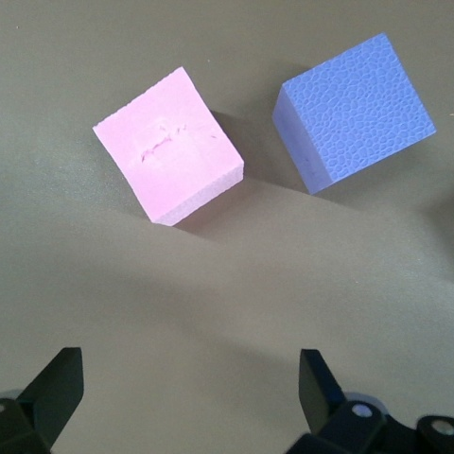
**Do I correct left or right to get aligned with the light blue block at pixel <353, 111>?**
right

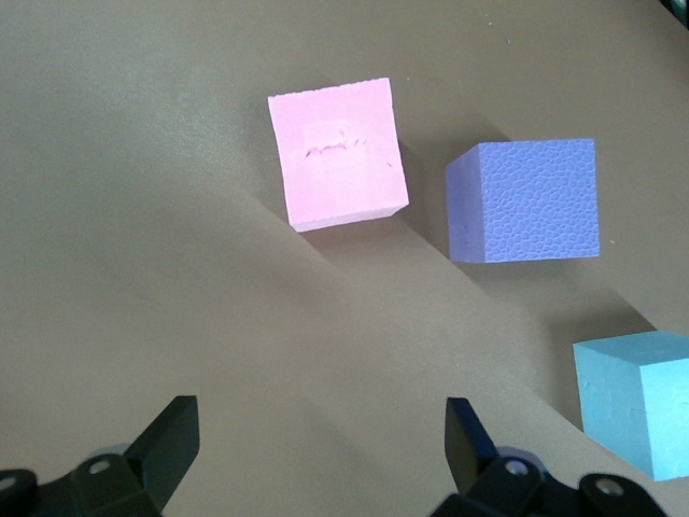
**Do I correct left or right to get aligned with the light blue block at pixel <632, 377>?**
right

